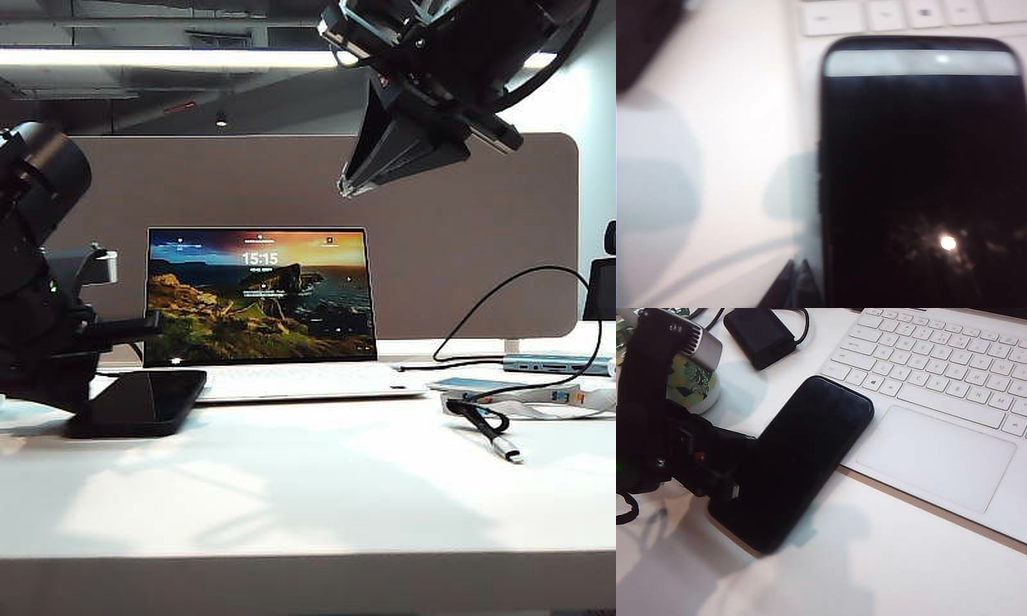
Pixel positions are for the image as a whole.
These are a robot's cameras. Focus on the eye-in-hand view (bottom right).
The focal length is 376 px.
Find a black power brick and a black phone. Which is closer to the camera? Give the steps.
Black power brick: pixel (760, 332), depth ≈ 41.6 cm
Black phone: pixel (801, 450), depth ≈ 33.2 cm
Compare the depths: 33.2 < 41.6
Closer to the camera: black phone
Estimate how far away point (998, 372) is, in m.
0.339
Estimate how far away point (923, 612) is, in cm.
26.3
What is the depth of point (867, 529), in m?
0.301
